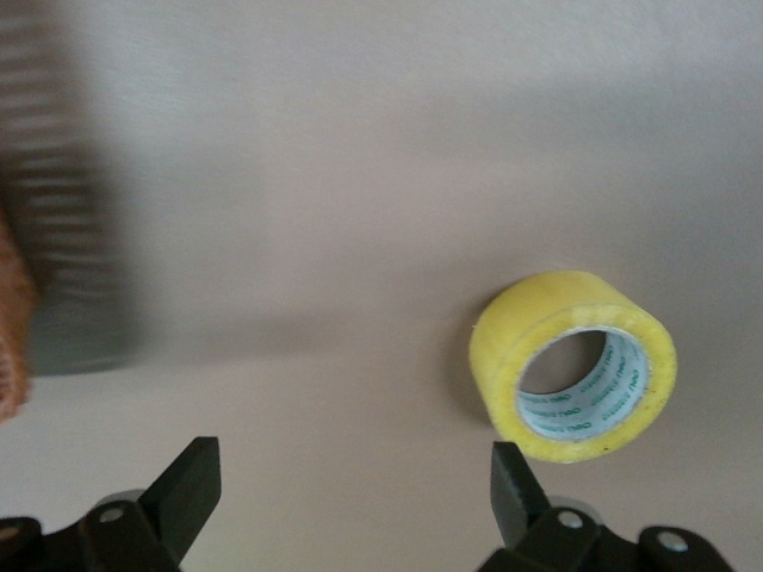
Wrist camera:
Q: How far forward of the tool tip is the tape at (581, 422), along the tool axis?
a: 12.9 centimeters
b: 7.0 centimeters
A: a: 12.9 centimeters
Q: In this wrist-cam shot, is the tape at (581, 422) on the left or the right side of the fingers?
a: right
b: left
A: a: right
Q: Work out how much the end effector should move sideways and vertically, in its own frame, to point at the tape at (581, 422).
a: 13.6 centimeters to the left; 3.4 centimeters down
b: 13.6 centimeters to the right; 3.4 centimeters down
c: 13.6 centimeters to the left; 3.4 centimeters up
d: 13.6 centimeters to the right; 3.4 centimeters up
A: b: 13.6 centimeters to the right; 3.4 centimeters down
